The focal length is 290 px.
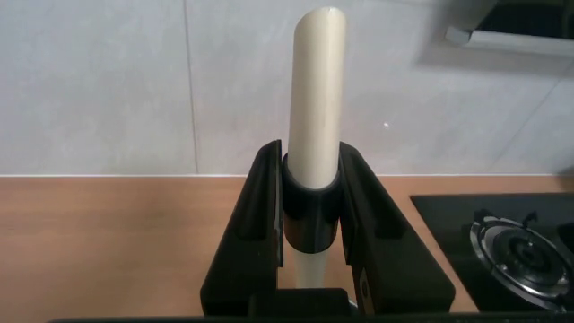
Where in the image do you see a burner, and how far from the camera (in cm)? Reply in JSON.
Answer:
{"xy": [518, 251], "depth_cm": 54.7}

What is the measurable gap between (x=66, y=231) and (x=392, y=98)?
67.3cm

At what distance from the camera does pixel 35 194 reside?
1.784 feet

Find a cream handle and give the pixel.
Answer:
[313, 107]

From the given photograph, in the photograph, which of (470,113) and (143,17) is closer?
(143,17)

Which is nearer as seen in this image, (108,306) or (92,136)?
(108,306)

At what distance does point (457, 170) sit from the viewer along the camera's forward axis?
78.9 cm

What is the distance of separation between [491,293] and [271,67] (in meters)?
0.555

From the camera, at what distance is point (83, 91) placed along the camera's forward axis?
1.671 feet

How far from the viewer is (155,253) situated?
1.653 ft

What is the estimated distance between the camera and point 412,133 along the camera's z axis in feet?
2.284

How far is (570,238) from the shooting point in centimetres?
62.6

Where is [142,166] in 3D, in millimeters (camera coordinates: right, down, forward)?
(-325, 1, 645)

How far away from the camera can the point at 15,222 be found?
0.492 meters

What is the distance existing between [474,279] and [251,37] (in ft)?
1.903

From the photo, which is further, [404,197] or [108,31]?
[404,197]

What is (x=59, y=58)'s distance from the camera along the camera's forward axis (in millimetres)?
466

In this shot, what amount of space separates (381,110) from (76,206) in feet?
2.116

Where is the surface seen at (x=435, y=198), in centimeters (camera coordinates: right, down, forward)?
(35.1, 7.8, 68.9)
